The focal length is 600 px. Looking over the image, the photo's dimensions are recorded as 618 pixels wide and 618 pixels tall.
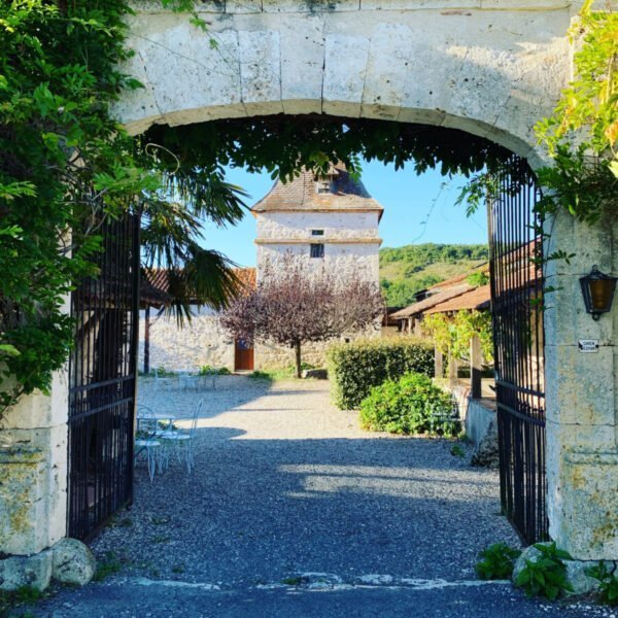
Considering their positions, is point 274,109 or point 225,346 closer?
point 274,109

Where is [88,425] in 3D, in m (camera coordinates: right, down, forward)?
(-1.51, 0.80, 4.11)

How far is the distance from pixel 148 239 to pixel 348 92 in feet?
13.7

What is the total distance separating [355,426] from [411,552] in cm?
655

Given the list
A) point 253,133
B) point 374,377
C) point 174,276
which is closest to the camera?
point 253,133

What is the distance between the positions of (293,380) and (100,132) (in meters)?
16.8

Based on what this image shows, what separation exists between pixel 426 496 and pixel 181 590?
3.31m

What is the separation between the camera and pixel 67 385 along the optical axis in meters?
3.62

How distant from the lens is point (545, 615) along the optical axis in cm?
304

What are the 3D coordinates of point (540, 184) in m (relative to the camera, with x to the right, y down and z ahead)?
(1.25, -0.67, 3.26)

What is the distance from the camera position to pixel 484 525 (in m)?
4.98

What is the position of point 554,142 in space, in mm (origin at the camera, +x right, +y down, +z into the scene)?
(1308, -886, 3195)

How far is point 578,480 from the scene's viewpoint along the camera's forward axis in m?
3.28

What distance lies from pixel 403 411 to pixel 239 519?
5491 millimetres

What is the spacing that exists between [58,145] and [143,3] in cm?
110

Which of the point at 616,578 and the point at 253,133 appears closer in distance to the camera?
the point at 616,578

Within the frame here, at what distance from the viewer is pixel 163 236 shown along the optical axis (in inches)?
281

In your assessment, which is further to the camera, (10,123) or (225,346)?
(225,346)

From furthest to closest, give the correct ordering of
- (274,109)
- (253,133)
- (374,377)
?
(374,377) > (253,133) > (274,109)

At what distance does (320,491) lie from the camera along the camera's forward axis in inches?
247

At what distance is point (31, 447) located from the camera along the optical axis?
3.34m

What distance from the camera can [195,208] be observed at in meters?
7.05

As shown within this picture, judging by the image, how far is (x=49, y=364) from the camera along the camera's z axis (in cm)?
312
